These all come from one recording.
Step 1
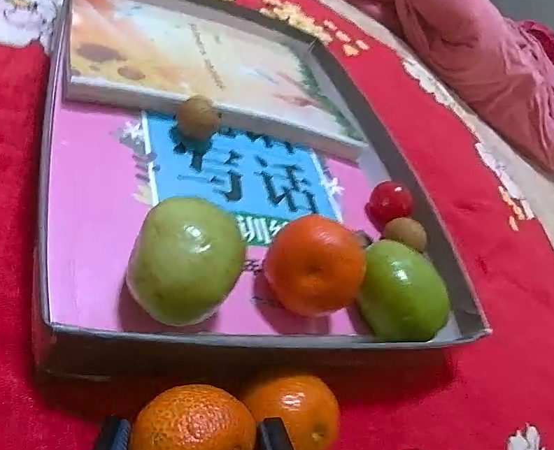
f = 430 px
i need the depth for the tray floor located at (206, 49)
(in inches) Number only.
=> 11.6
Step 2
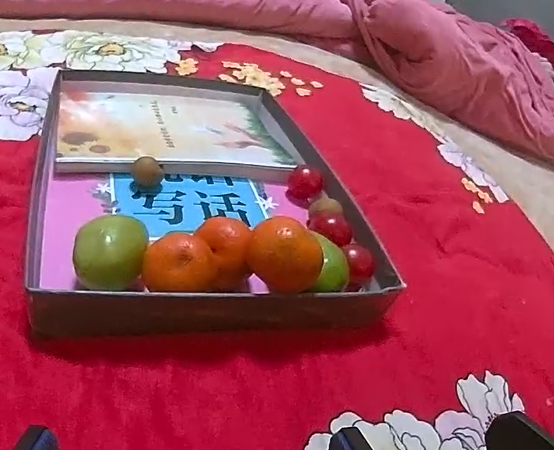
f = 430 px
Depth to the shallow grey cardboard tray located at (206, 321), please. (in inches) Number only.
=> 8.8
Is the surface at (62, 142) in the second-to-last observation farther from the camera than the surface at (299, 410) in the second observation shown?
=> No.
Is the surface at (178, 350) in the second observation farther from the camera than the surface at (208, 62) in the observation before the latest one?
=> No.
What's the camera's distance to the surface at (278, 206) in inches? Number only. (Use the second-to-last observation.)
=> 9.0
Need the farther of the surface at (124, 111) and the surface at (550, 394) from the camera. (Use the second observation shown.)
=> surface at (124, 111)
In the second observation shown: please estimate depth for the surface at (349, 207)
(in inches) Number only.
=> 13.2
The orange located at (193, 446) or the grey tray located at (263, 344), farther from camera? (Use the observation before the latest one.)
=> grey tray
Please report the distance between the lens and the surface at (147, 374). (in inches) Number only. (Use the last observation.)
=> 7.9
